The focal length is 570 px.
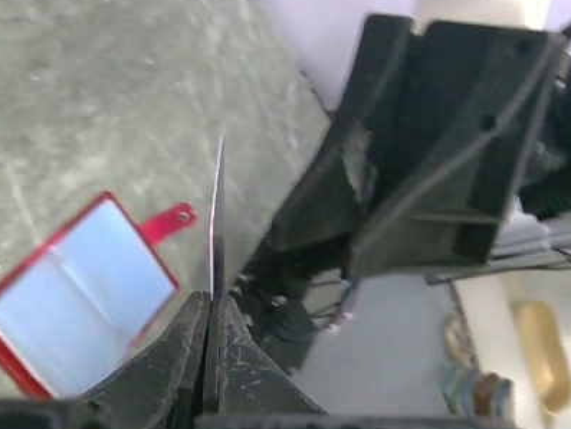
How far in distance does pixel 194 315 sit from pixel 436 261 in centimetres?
15.1

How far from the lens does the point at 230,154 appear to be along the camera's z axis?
59.8 cm

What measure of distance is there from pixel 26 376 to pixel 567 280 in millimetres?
987

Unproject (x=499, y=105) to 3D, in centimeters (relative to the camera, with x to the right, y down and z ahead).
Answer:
(8.2, -4.2, 22.6)

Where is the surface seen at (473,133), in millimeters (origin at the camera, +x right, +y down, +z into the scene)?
(72, -31, 225)

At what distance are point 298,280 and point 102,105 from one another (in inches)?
10.67

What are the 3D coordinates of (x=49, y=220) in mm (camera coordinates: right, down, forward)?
(-173, 5, 399)

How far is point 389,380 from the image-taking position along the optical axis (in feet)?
2.440

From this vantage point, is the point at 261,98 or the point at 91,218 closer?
the point at 91,218

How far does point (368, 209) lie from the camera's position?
10.47 inches

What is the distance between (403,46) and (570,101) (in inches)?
4.03

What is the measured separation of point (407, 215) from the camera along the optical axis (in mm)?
218

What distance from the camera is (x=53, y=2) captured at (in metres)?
0.458

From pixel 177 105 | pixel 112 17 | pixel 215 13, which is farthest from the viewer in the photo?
pixel 215 13

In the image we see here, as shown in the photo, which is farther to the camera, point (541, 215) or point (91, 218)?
point (91, 218)

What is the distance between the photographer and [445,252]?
24.8cm

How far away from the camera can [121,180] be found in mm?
464

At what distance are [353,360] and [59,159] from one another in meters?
0.427

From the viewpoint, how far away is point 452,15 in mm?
266

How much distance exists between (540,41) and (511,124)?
0.107 feet

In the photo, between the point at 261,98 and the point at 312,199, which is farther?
the point at 261,98

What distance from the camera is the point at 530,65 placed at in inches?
8.85

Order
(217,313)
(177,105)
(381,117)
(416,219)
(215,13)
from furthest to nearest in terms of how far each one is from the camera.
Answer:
(215,13), (177,105), (381,117), (416,219), (217,313)
